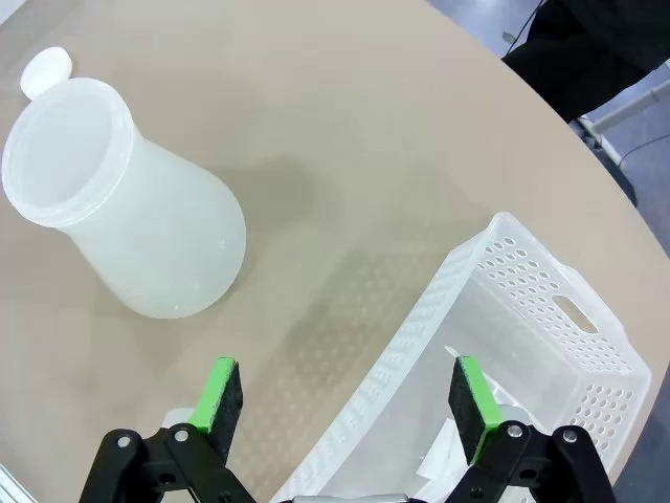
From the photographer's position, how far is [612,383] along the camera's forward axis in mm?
263

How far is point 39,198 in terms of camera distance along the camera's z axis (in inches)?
3.47

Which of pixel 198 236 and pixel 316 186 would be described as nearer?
pixel 198 236

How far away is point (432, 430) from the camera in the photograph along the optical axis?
26.7 cm

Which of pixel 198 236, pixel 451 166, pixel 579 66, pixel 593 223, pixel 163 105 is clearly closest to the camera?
pixel 198 236

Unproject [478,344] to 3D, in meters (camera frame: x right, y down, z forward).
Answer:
(0.111, 0.069, 0.283)

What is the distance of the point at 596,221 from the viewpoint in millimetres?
324

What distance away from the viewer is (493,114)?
31.3 centimetres

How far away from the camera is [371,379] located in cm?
24.3

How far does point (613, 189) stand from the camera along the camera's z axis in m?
0.336

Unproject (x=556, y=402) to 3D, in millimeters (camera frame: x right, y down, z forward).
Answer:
(199, 133, 290)

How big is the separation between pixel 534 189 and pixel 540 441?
0.918 ft

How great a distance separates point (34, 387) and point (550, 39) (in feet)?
3.090

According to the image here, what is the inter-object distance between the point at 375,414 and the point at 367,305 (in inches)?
3.68

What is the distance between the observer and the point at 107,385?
9.02 inches

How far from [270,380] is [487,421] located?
184 mm

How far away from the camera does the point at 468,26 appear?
1.454 meters

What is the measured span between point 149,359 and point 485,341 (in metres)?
0.254

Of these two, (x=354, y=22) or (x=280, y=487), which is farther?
(x=354, y=22)

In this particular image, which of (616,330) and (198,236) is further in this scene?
(616,330)

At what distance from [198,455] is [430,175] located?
0.263m

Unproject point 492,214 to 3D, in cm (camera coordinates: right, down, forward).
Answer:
(12.8, -3.6, 29.9)

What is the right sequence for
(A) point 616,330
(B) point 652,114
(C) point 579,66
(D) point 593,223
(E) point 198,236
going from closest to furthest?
(E) point 198,236 → (A) point 616,330 → (D) point 593,223 → (C) point 579,66 → (B) point 652,114
